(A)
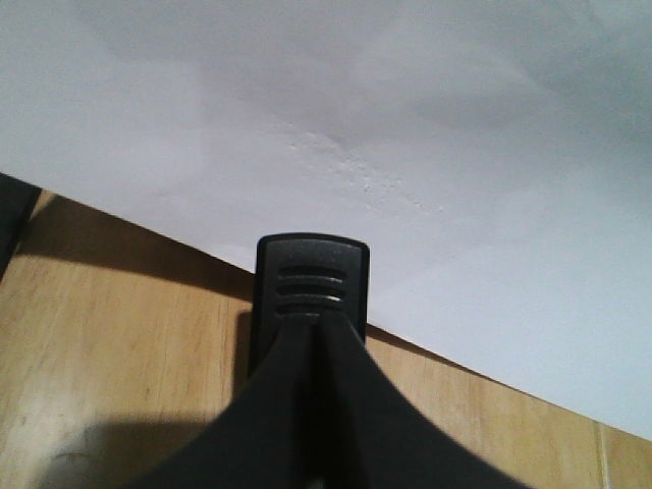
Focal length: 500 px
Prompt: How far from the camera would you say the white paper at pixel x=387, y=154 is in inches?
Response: 9.3 in.

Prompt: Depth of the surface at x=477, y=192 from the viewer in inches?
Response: 9.3 in.

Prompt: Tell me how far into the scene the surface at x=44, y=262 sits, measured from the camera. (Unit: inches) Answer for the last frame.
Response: 8.5 in.

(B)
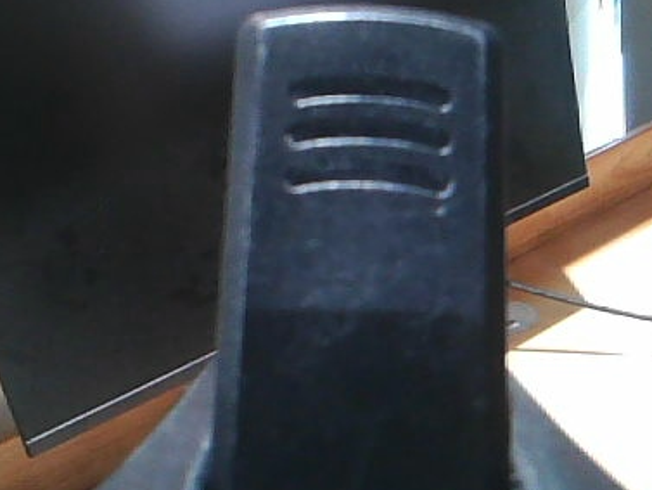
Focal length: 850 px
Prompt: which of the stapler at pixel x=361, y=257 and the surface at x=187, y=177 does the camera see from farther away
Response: The surface at x=187, y=177.

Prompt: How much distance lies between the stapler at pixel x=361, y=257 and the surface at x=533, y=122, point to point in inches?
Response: 28.8 in.

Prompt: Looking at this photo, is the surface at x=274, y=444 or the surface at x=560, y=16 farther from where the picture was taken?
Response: The surface at x=560, y=16.

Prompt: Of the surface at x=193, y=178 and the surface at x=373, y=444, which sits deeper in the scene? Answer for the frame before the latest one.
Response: The surface at x=193, y=178.

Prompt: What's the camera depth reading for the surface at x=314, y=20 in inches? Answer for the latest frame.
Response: 4.0 in.

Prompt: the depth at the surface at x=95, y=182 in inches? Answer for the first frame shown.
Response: 7.8 in.

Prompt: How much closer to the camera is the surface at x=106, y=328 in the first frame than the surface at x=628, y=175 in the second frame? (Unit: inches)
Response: 33.9 in.

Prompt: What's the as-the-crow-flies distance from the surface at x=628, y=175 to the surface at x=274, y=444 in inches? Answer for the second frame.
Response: 42.0 in.

